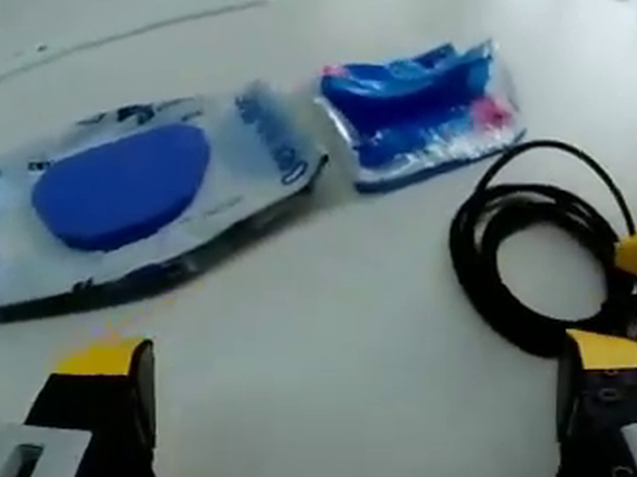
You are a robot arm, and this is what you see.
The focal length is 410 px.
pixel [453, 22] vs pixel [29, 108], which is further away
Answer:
pixel [453, 22]
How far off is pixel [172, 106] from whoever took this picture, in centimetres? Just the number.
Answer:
24.5
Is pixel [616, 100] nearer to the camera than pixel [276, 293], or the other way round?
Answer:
pixel [276, 293]
